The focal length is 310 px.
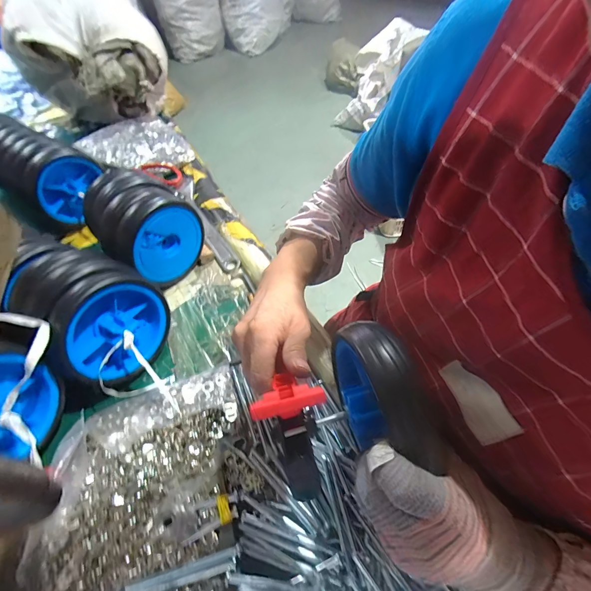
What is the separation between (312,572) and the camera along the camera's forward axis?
27.0 centimetres

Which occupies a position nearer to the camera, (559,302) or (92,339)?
(559,302)

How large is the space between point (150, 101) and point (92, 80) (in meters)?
0.130

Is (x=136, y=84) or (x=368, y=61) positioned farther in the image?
(x=368, y=61)

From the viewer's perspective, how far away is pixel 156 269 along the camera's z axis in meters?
0.455

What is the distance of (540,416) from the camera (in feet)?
0.692

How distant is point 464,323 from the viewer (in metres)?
0.229

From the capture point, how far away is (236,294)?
1.605 feet

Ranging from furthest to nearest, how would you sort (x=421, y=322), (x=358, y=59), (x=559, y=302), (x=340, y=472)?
(x=358, y=59) > (x=340, y=472) > (x=421, y=322) > (x=559, y=302)

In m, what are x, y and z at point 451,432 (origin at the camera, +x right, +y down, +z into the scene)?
(0.131, 0.115, 0.261)

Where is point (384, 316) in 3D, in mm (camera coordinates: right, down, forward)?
(94, 22, 328)

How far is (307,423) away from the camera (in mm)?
243

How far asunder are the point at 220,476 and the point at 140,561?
0.091 meters

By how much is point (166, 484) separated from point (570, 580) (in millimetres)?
324

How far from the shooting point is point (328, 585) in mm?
265

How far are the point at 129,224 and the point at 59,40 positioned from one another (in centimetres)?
61.4

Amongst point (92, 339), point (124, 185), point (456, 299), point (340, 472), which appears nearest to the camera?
point (456, 299)

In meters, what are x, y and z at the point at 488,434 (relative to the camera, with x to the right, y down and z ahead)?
(0.149, 0.107, 0.239)

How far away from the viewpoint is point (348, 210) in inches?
15.31

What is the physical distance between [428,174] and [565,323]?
0.127 metres

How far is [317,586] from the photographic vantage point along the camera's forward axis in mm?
263

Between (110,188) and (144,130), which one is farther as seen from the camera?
(144,130)

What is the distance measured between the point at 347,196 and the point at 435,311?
19.3cm
